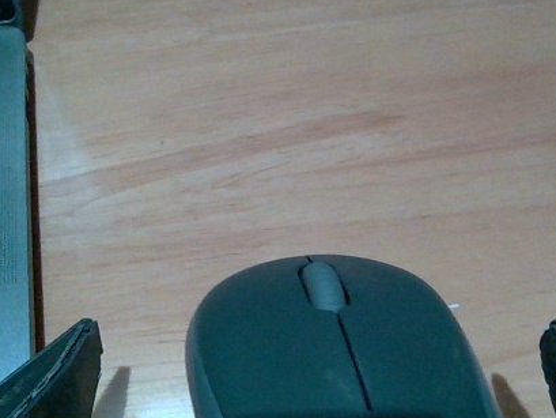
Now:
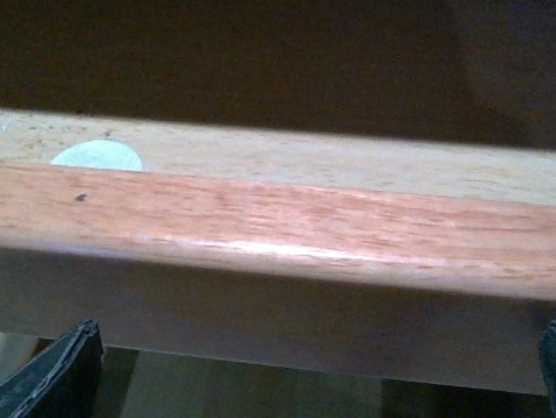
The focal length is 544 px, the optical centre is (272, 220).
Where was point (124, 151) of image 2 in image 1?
out of view
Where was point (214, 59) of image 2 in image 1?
out of view
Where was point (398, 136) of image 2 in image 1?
out of view
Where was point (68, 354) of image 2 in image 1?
on the gripper
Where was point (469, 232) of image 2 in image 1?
out of view
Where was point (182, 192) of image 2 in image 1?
out of view
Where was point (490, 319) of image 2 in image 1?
out of view
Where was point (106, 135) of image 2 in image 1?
out of view
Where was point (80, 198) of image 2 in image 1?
out of view
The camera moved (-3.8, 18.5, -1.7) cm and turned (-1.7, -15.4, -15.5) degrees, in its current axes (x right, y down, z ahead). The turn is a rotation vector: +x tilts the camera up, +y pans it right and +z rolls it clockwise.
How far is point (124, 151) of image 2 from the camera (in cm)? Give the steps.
In image 1: out of view, so can't triangulate
Estimated depth ≈ 14.8 cm
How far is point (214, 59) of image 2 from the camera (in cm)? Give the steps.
In image 1: out of view, so can't triangulate
Estimated depth ≈ 17.4 cm
